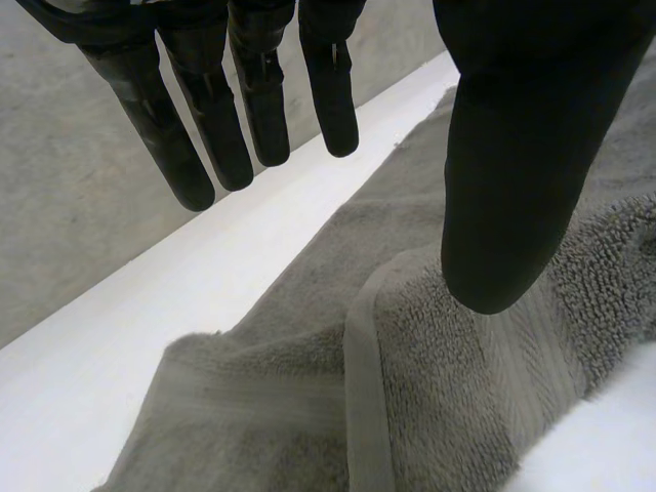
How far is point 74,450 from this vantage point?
1.051 feet

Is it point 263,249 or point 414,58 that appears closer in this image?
point 263,249

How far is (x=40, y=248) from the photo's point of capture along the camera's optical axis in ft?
1.94

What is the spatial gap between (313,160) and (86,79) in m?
0.35

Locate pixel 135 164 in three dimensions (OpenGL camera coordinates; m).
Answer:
(-0.308, 0.136, -0.639)

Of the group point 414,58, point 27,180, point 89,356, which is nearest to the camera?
point 89,356

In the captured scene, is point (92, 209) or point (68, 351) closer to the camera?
point (68, 351)

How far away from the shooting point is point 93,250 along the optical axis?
2.069 feet

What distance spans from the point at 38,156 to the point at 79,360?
1.033ft

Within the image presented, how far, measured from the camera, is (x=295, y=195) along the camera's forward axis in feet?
1.88

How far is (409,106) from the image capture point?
661 millimetres

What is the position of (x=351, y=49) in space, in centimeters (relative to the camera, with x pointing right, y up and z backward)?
(4.4, 40.3, -80.7)

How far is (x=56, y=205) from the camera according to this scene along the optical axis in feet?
1.94

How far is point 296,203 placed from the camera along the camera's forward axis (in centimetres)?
54.6

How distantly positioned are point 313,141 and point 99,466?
24.22 inches

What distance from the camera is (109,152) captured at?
61.6 cm

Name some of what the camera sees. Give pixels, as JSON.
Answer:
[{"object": "folded towel", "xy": [410, 390]}]

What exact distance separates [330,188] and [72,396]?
0.36 meters
